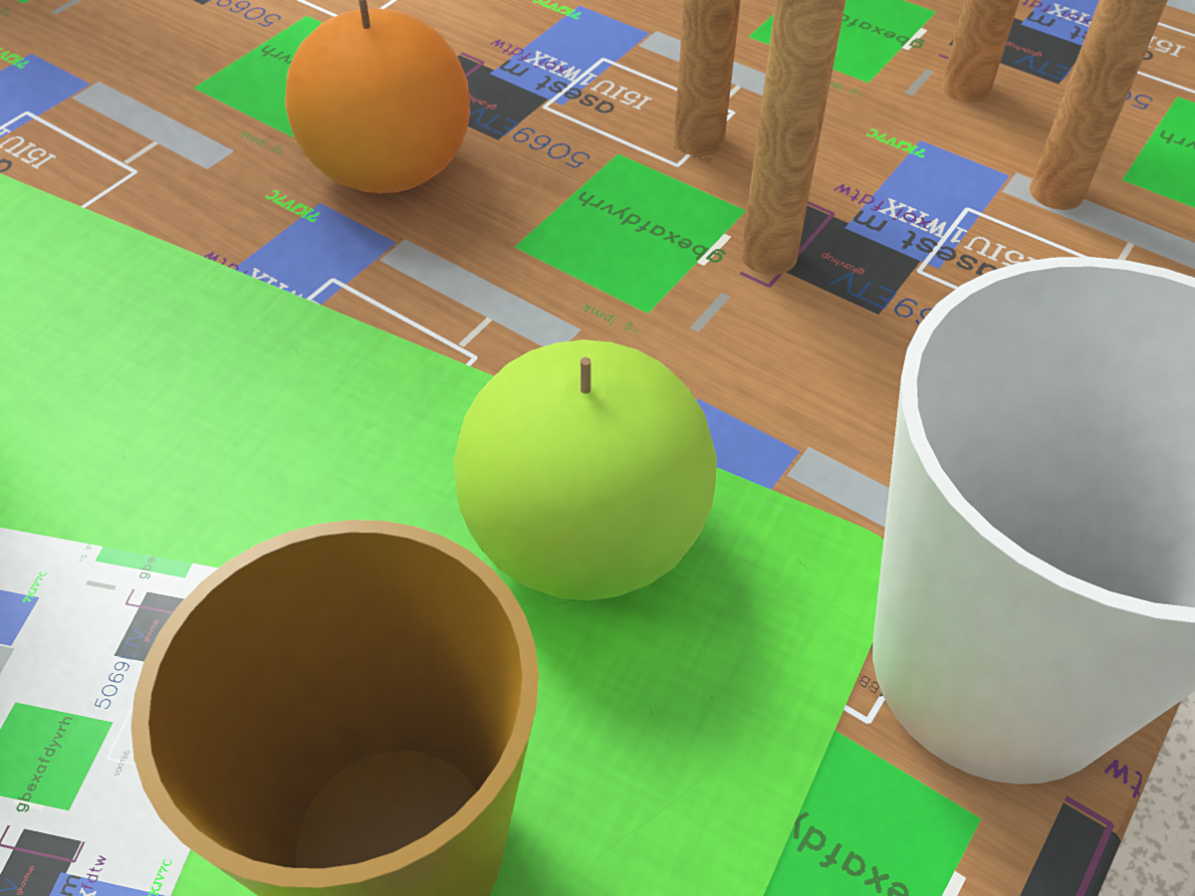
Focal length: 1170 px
What's the range from the camera to point (x=430, y=885)?
(a) 6 centimetres
(b) 21 centimetres
(c) 11 centimetres
(d) 3 centimetres
Answer: b
How far is point (x=600, y=830) from me, looking through this camera?
(a) 14 centimetres
(b) 28 centimetres
Answer: b
Point (x=1129, y=70) — depth?
(a) 38 centimetres
(b) 72 centimetres
Answer: a
Determine whether point (x=300, y=606) or the cup at (x=1071, y=482) is closer to the camera.
(a) the cup at (x=1071, y=482)
(b) point (x=300, y=606)
Answer: b
If I'm looking through this camera, how far away is point (x=725, y=54)?
(a) 41 centimetres
(b) 75 centimetres
Answer: a
What is the distance between the camera and point (x=1130, y=281)?
(a) 25 centimetres
(b) 40 centimetres
Answer: a
Point (x=721, y=745) is less than 50 centimetres from camera, true?
(a) Yes
(b) No
Answer: a
Work out how far the cup at (x=1071, y=482) is from point (x=725, y=54).
(a) 11 centimetres
(b) 20 centimetres
Answer: b
